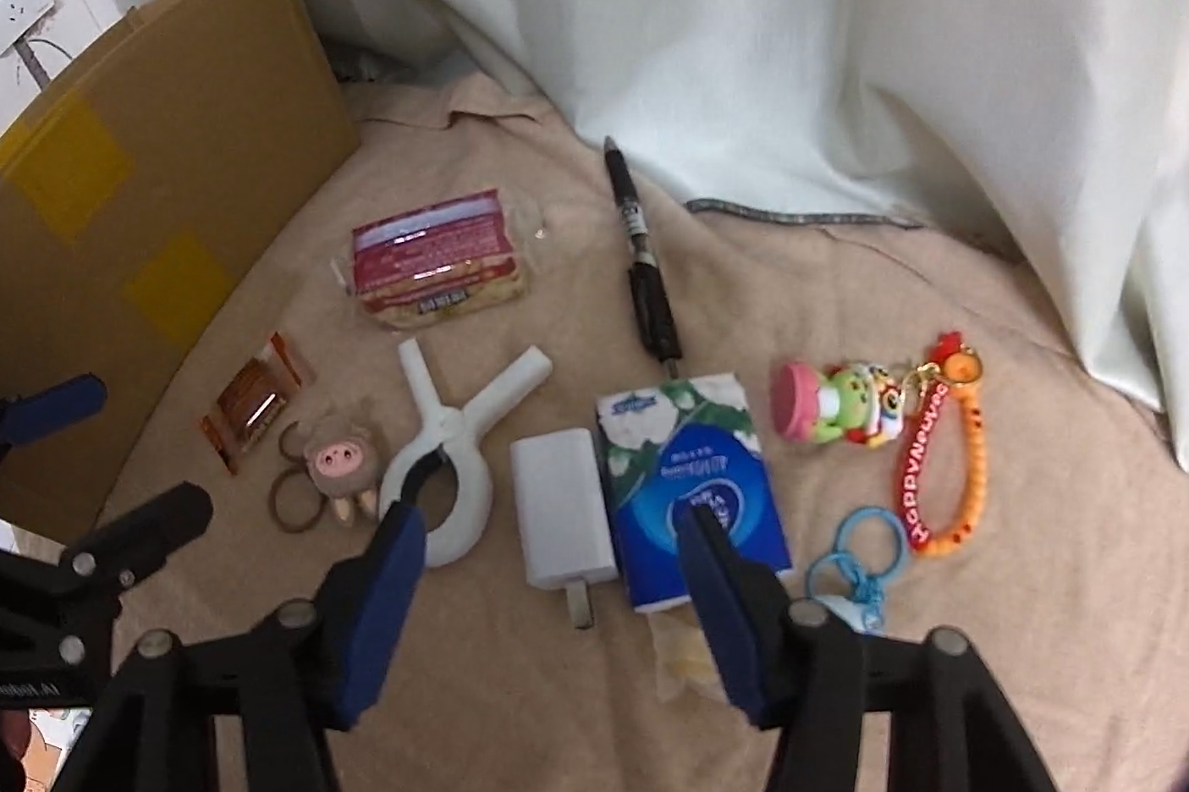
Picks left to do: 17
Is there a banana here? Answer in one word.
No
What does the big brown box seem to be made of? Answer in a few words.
Brown cardboard
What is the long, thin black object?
It is a pen.
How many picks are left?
There are 17 picks left.
